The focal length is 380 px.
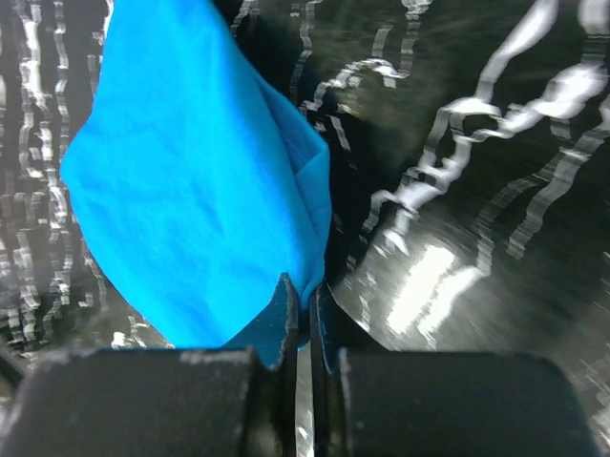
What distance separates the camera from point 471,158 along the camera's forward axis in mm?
166

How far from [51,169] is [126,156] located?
14.4 centimetres

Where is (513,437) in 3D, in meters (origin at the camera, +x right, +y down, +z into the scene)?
(0.017, 0.017, 0.029)

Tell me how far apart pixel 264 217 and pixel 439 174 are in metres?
0.084

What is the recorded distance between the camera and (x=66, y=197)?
33.1cm

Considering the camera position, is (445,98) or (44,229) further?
(44,229)

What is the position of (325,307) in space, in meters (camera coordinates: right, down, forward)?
(0.006, 0.023, 0.106)

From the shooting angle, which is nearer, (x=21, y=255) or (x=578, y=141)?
(x=578, y=141)

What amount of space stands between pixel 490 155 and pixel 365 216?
0.066m

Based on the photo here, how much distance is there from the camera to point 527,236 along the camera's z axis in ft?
0.535

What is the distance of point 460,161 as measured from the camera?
16.8 centimetres

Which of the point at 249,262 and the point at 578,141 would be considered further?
the point at 249,262

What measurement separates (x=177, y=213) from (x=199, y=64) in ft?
0.278

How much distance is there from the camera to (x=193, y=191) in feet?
0.705

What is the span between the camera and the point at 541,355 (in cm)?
17.4

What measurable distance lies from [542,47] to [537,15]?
1.2 centimetres

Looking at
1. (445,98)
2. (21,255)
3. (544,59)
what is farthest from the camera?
(21,255)

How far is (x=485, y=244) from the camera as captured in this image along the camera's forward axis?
0.567 ft

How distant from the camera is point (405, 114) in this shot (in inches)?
6.85

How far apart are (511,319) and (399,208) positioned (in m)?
0.075

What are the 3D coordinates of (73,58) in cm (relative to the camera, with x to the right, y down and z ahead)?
(-16.9, -12.4, 27.4)

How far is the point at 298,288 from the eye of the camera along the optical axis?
128mm

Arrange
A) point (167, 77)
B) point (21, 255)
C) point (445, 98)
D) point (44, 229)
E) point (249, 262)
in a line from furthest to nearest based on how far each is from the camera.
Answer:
point (21, 255) → point (44, 229) → point (167, 77) → point (249, 262) → point (445, 98)
